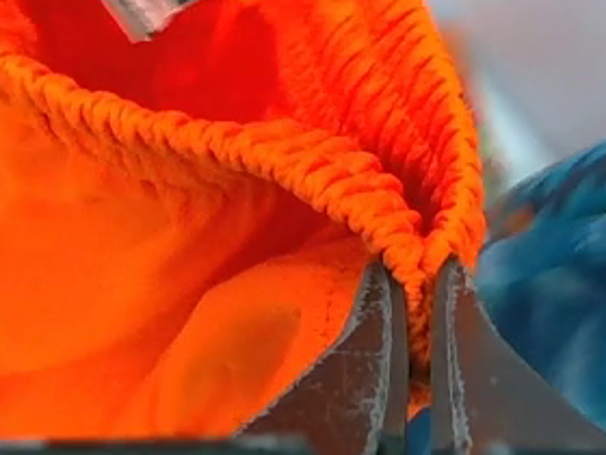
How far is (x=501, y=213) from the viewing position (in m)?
0.519

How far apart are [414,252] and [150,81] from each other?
124 millimetres

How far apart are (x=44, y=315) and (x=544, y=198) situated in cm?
29.1

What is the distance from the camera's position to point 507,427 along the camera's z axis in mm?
78

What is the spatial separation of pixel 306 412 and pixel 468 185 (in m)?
0.074

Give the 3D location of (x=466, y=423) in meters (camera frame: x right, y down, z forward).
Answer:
(0.015, 0.018, 0.080)

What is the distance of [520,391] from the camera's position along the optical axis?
8.7cm

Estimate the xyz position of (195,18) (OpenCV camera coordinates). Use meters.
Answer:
(-0.027, -0.055, 0.224)

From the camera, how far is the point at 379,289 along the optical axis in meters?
0.126

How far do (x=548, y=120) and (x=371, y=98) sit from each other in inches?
25.40

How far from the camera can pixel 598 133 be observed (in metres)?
0.743

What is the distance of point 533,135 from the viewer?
79.6cm

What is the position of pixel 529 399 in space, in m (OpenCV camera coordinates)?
(0.023, 0.017, 0.085)

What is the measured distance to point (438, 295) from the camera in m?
0.123

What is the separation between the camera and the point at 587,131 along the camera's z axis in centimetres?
75.1

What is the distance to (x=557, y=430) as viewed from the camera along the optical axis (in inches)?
3.01
